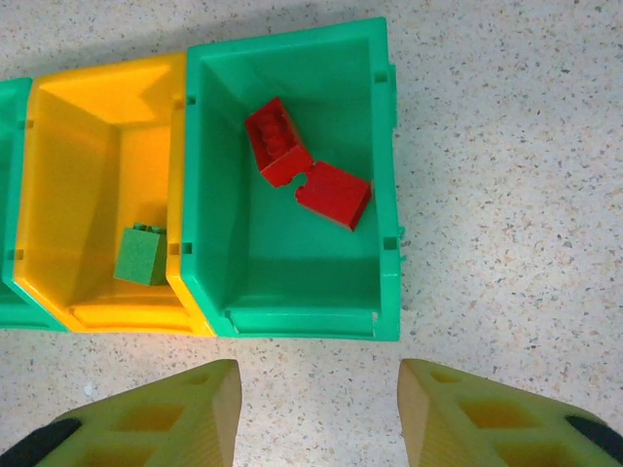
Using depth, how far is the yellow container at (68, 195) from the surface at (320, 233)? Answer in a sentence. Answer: The actual distance between the yellow container at (68, 195) and the surface at (320, 233) is close to 185 mm.
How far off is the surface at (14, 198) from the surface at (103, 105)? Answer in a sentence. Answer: distance from the surface at (103, 105) to the surface at (14, 198) is roughly 90 mm
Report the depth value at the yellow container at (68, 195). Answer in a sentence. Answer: The yellow container at (68, 195) appears at a camera distance of 274 mm.
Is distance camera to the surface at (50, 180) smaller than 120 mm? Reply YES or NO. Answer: NO
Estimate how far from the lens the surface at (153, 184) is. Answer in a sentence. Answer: The distance from the camera to the surface at (153, 184) is 314 mm.
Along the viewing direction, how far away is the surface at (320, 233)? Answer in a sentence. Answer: Measured from the camera, the surface at (320, 233) is 278 mm away.
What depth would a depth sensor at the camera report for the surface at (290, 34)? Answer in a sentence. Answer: Along the camera's viewing axis, the surface at (290, 34) is 216 mm out.
